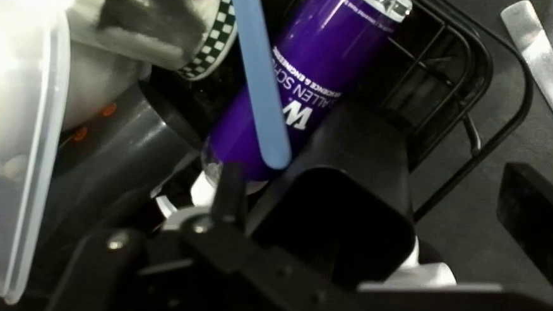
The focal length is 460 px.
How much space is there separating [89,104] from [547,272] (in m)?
0.248

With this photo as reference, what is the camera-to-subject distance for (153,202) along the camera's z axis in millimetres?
324

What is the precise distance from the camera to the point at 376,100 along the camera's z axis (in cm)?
29.6

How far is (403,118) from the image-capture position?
0.954 feet

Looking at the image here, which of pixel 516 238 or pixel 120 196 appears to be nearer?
pixel 516 238

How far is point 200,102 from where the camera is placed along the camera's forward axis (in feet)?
1.088

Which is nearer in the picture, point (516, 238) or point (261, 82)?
point (516, 238)

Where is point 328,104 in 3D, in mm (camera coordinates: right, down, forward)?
(29, -28, 253)

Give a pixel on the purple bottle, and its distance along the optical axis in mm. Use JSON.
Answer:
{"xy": [314, 58], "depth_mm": 237}

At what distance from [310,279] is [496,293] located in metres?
0.039

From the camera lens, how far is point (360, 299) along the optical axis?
0.092 m

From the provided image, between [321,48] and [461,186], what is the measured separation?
16.2cm

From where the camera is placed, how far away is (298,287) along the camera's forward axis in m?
0.087

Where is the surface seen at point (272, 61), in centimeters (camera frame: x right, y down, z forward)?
(-0.2, -4.8, 23.3)

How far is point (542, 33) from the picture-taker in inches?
10.85

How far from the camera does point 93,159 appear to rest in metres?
0.287

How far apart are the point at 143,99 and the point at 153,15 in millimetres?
63

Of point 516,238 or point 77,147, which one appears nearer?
point 516,238
